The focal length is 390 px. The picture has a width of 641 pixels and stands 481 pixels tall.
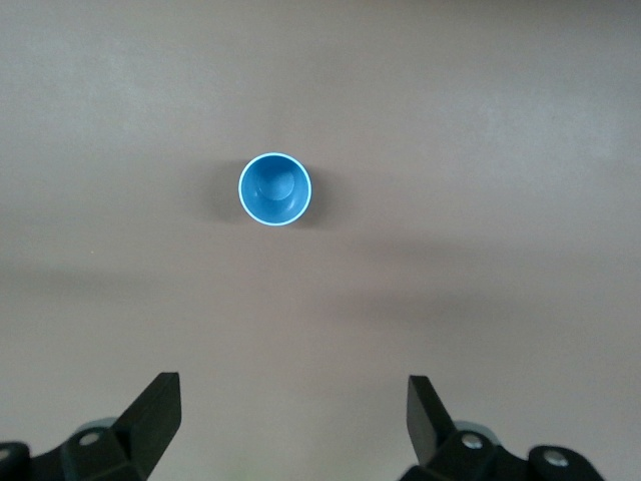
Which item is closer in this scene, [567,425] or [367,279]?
[367,279]

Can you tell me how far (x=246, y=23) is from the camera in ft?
1.56

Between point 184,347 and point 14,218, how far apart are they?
28.1cm

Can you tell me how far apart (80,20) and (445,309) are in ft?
2.01

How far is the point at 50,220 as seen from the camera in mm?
510

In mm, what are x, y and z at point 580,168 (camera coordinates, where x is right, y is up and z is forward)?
(369, 105, 551)

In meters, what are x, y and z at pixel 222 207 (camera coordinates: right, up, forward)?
(-0.136, 0.046, 0.524)

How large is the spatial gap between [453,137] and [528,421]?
0.48 metres

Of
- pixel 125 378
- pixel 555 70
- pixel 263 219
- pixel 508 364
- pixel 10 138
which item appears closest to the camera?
pixel 263 219

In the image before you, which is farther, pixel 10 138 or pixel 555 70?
pixel 555 70

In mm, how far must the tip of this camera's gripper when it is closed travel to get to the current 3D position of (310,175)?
390

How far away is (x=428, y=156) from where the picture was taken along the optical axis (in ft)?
1.74

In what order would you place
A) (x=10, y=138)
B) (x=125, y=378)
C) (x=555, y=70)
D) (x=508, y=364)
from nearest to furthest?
(x=10, y=138), (x=555, y=70), (x=125, y=378), (x=508, y=364)

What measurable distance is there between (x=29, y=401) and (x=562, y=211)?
83.0 centimetres

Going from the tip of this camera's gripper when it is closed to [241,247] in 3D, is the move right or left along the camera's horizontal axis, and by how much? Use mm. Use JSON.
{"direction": "left", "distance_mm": 102}

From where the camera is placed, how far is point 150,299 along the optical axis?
0.55 m

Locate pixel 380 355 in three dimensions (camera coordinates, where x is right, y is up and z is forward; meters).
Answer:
(0.087, -0.173, 0.592)

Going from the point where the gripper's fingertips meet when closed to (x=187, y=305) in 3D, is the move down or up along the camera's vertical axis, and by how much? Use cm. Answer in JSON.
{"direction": "down", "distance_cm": 3.0}

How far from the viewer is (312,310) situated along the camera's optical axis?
1.861ft

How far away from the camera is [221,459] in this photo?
612 mm

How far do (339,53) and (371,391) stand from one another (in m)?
0.49

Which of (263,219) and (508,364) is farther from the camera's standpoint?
(508,364)

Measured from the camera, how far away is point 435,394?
0.422ft

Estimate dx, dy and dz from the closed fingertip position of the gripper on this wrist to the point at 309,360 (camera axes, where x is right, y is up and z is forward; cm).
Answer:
(-0.9, -11.9, 42.1)

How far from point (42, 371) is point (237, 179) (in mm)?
400

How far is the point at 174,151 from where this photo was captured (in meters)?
0.50

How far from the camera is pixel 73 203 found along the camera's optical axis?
19.97 inches
